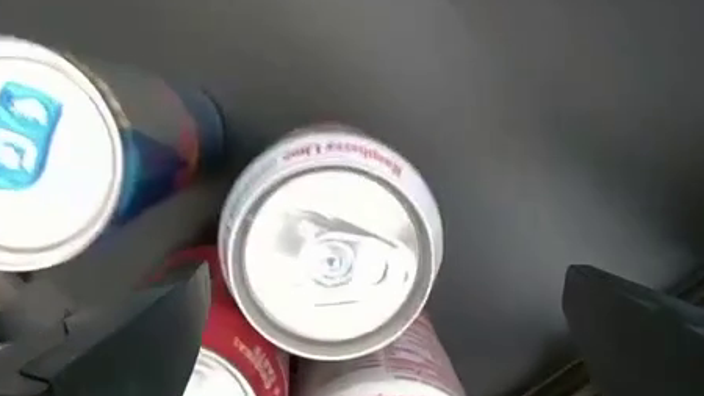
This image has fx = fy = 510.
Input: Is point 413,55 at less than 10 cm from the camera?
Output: no
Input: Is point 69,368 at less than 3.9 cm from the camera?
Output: no
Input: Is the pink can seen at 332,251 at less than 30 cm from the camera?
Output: yes
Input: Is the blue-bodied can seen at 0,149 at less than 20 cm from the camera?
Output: yes
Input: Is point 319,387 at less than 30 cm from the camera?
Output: yes
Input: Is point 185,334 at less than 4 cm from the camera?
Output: no
